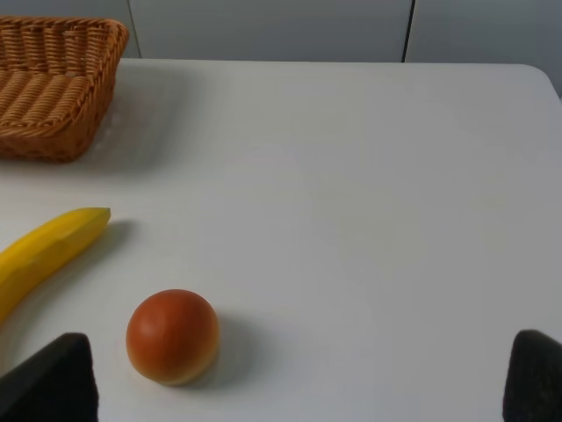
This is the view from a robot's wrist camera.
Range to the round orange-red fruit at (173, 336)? The round orange-red fruit at (173, 336) sits about 13.7 inches away.
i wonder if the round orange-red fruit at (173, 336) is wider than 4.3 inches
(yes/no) no
